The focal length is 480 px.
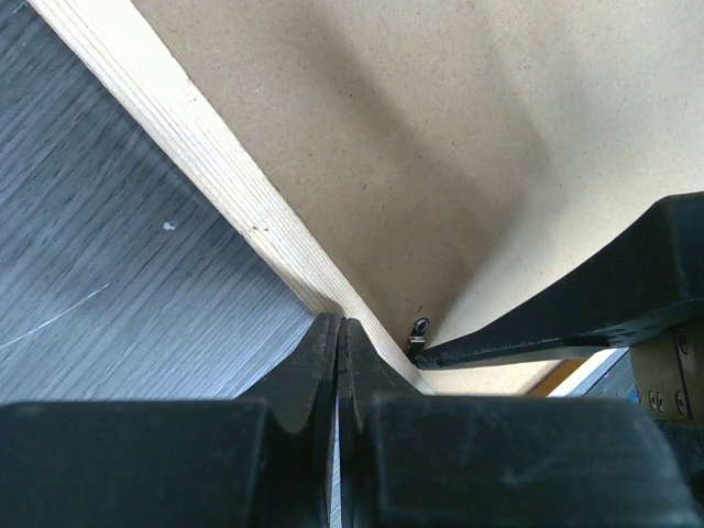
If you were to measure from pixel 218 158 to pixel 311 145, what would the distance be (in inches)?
1.18

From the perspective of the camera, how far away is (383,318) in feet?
0.578

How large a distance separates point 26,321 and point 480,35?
0.151m

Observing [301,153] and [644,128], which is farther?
[644,128]

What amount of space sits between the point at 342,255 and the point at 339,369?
0.191 feet

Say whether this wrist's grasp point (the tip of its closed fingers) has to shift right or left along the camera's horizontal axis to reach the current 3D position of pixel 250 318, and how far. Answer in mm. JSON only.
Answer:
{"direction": "left", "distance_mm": 29}

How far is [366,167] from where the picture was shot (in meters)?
0.143

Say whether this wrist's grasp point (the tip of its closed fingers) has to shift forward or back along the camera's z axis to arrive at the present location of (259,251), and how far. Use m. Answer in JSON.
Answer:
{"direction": "back", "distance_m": 0.022}

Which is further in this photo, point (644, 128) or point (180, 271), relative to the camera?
point (644, 128)

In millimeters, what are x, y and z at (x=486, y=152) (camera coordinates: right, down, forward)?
(46, -38, 163)

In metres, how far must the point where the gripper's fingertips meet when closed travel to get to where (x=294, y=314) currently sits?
0.023

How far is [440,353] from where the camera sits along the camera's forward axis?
171 millimetres

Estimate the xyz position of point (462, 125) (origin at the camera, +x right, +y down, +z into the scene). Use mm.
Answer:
(35, -44, 153)

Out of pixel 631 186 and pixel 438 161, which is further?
pixel 631 186

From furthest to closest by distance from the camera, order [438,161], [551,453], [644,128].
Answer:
[644,128] → [438,161] → [551,453]

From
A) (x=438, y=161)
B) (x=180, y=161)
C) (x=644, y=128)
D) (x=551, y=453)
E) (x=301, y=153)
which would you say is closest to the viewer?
(x=551, y=453)

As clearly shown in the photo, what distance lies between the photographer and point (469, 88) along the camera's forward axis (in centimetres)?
14.8

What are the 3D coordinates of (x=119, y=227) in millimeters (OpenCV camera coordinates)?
(-62, -10, 125)

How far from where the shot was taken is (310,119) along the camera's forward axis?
12.9 centimetres

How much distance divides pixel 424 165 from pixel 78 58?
0.322ft

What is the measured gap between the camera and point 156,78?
0.099 meters

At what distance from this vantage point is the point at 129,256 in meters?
0.130

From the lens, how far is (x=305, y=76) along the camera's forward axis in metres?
0.123

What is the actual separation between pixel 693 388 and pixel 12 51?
0.175 m

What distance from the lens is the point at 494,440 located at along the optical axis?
32 millimetres

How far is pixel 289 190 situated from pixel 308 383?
0.064m

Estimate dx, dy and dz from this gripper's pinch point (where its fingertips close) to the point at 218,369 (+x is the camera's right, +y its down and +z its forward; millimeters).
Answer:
(-41, 17, 14)
